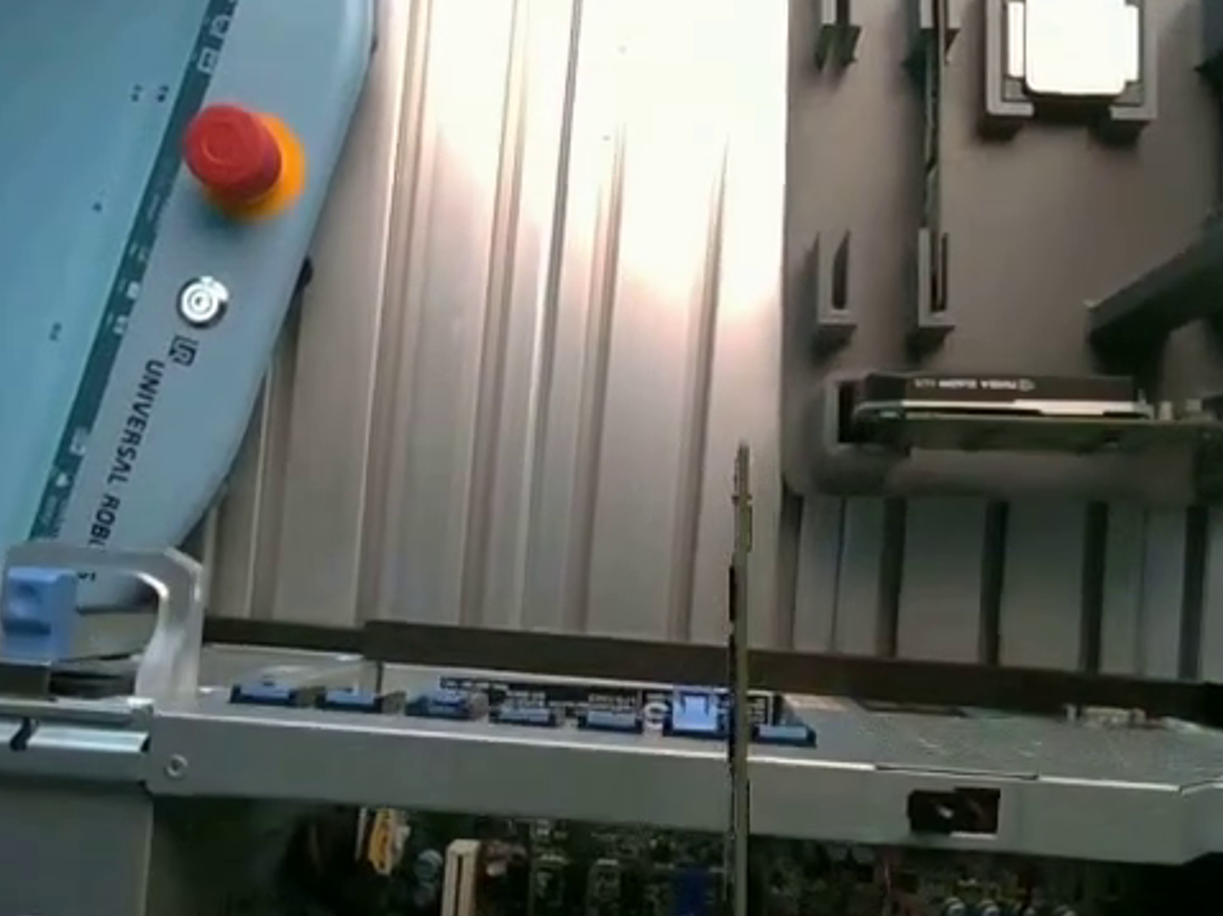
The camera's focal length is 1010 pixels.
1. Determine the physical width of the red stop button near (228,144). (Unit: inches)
My estimate is 1.1 inches.
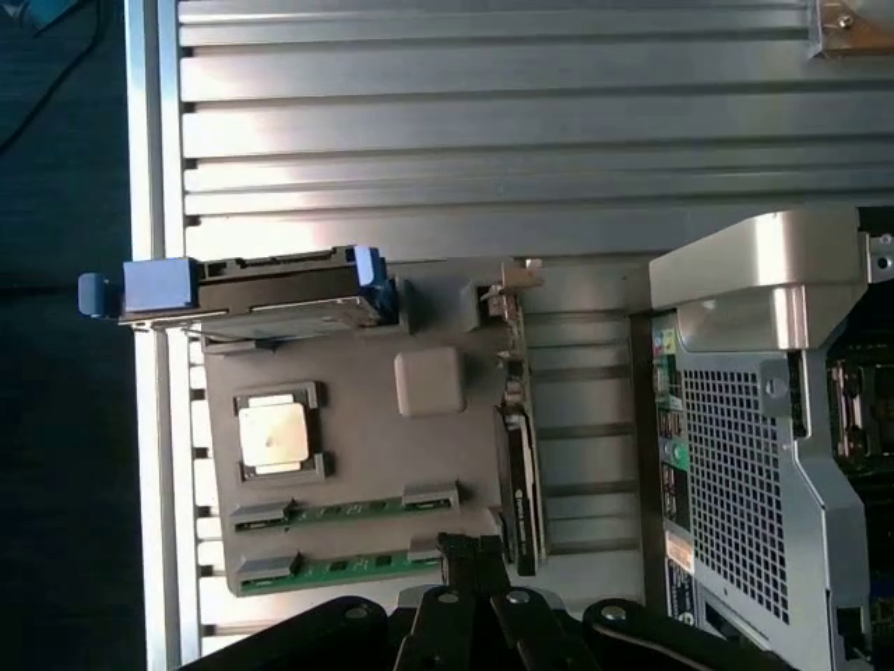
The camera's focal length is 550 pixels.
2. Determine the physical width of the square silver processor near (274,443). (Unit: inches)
My estimate is 1.7 inches.
